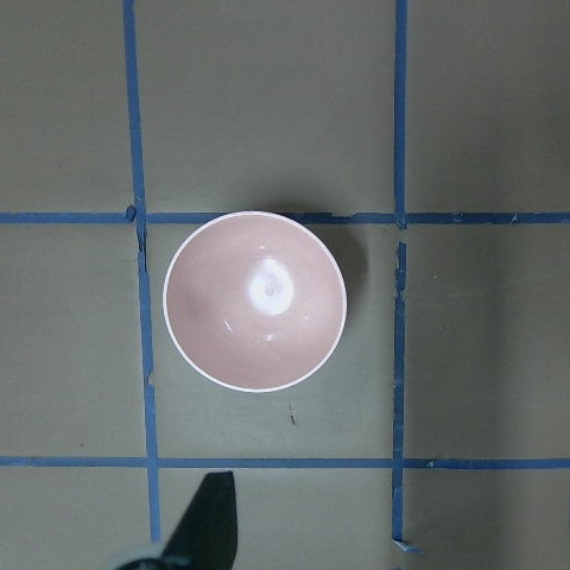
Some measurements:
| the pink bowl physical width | 15 centimetres |
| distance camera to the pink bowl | 51 centimetres |
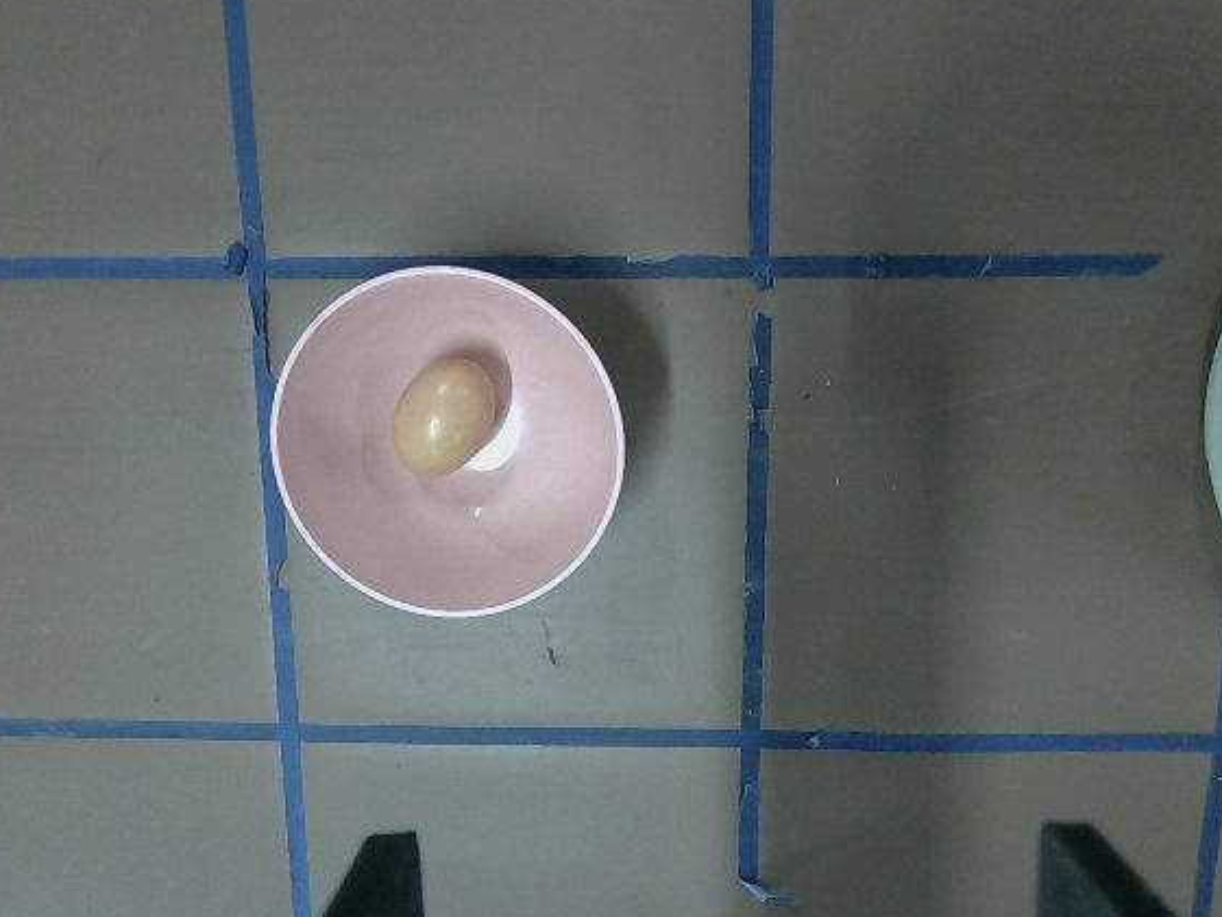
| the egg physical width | 5 centimetres |
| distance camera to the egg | 46 centimetres |
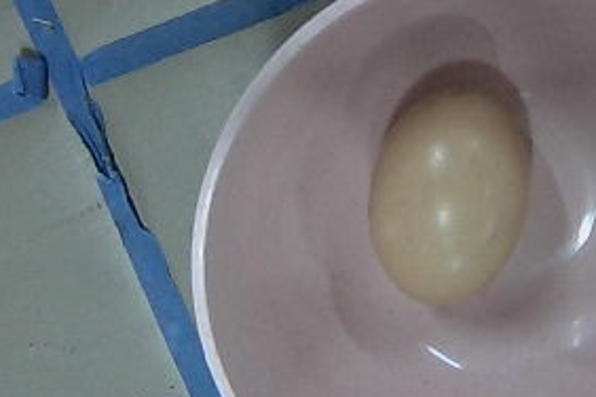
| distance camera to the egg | 26 centimetres |
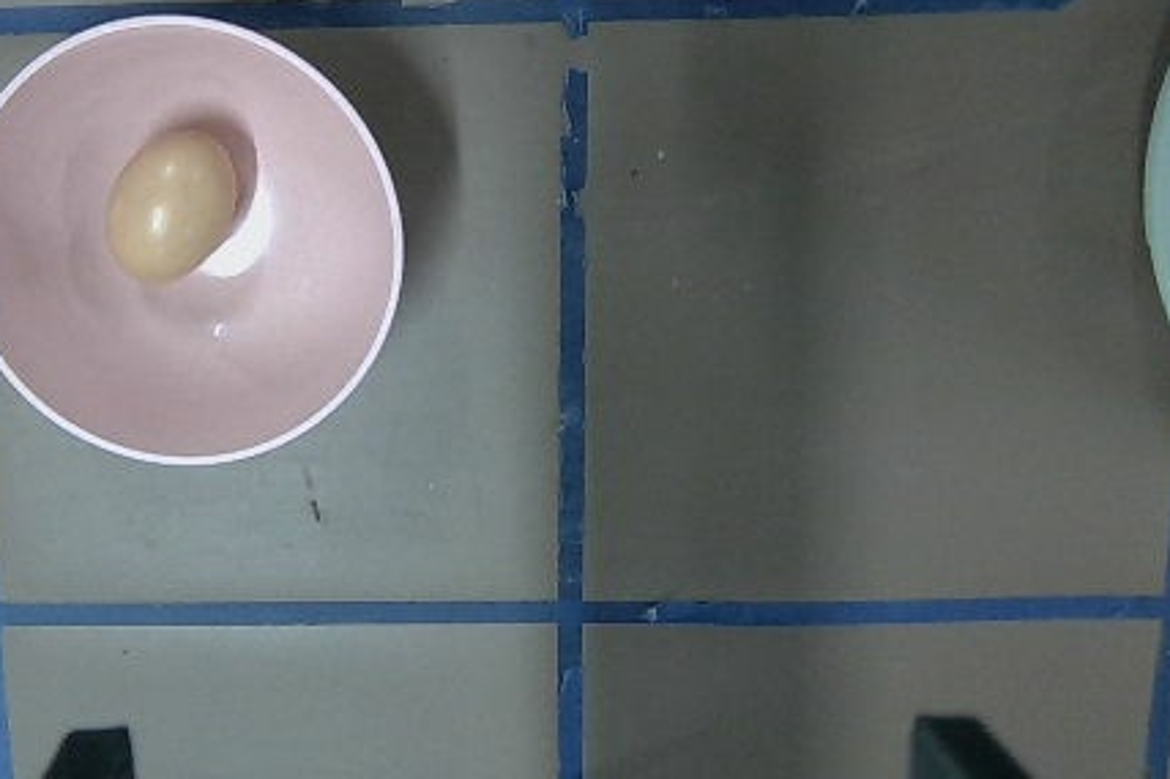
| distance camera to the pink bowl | 47 centimetres |
